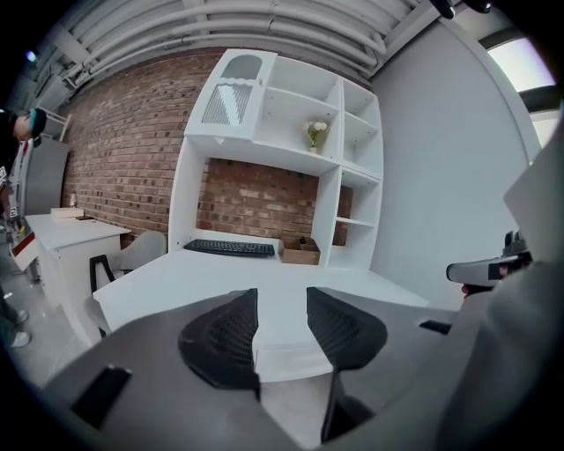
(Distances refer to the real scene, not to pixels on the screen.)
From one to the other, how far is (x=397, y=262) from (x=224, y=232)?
120.9 cm

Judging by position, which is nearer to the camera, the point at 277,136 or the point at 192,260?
the point at 192,260

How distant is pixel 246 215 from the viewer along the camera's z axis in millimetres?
816

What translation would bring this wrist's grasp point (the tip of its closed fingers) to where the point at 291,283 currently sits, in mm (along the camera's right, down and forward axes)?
(19, 155, 338)

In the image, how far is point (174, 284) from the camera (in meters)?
0.295

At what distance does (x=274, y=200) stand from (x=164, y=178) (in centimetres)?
76.6

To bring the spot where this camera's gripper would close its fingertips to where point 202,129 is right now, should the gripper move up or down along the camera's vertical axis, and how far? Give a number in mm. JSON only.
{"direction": "up", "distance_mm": 443}

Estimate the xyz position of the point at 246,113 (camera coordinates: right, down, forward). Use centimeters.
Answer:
(-15.7, -47.0, 45.7)

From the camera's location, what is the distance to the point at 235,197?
0.794m

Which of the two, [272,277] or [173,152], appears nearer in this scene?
[272,277]

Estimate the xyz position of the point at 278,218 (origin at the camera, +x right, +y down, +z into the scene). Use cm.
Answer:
(-3.0, -4.1, 85.7)

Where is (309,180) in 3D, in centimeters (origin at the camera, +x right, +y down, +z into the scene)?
(17.8, -30.1, 87.3)

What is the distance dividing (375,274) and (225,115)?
1043 mm

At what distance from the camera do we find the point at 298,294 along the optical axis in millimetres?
381

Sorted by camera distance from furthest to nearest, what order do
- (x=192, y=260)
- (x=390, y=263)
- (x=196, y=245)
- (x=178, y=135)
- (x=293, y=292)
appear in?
1. (x=390, y=263)
2. (x=178, y=135)
3. (x=196, y=245)
4. (x=192, y=260)
5. (x=293, y=292)

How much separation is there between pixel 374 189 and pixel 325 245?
1.432ft

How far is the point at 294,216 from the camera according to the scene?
0.876 meters

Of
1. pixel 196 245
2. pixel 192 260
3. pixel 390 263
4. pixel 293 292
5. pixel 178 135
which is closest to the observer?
pixel 293 292

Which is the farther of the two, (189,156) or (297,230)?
(297,230)

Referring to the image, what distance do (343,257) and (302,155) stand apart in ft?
2.210

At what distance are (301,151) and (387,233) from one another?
35.43 inches

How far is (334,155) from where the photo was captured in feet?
1.948

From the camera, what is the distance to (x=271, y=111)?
0.640 meters

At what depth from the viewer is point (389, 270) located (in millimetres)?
811

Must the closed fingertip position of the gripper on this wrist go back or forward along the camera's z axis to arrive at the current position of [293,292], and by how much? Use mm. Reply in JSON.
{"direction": "forward", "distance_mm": 284}

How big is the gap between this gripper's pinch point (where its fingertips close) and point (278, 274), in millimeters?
420

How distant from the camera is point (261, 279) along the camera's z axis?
442 millimetres
